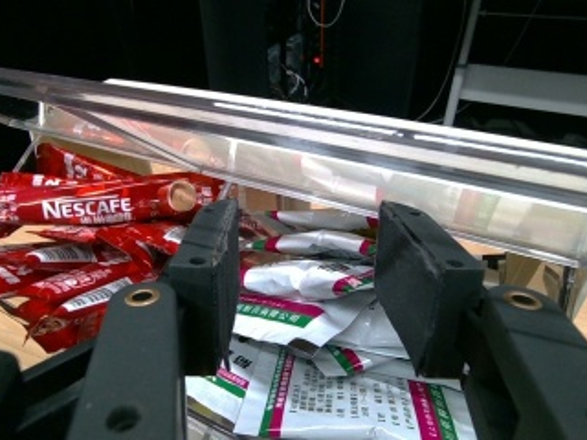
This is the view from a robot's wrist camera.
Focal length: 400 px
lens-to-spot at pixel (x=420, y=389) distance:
147 millimetres
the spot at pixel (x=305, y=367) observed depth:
157 millimetres
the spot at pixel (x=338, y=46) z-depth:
1665 millimetres
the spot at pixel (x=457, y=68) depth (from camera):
1597 millimetres
